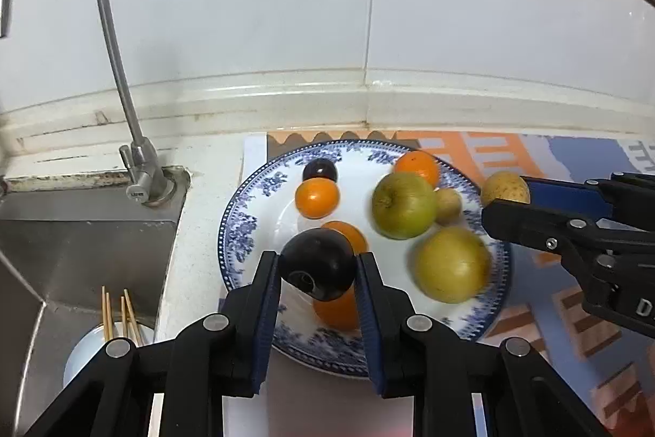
Which way should I push the pale round fruit at <453, 262> to get it closer to the small orange at <315, 196>: right or left, from the camera's view? -> Left
If x-coordinates increased from the right edge toward the left edge, would the pale round fruit at <453, 262> have a lower x-coordinate than the small orange at <315, 196>? -> Yes
